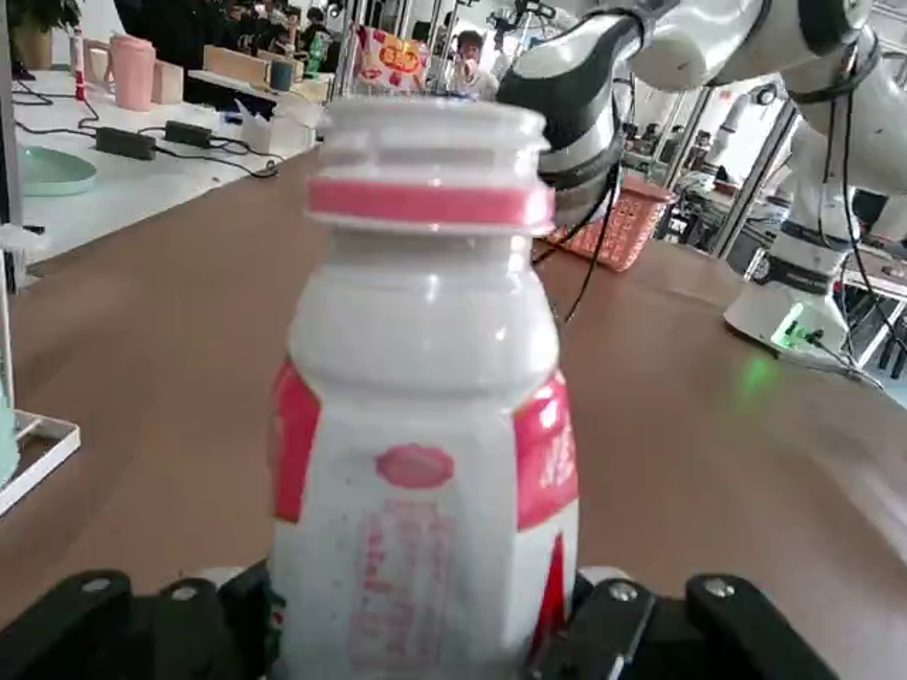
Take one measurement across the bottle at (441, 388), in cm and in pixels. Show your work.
Physical size ≈ 4.6 cm
Edge pixels: (275, 388), (566, 388)
Size in pixels = 566 - 275 = 291 px
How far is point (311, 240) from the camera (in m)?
0.803
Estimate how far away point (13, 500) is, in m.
0.304
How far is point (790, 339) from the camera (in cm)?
95.2
